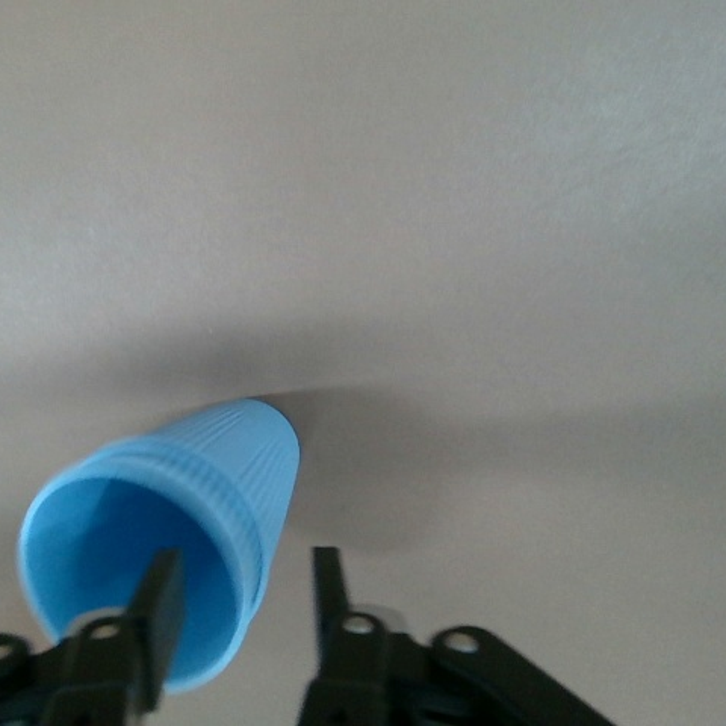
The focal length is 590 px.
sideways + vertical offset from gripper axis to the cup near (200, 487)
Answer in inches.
left: 0.5 inches and up: 0.9 inches
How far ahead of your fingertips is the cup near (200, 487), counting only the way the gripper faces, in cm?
0.7 centimeters
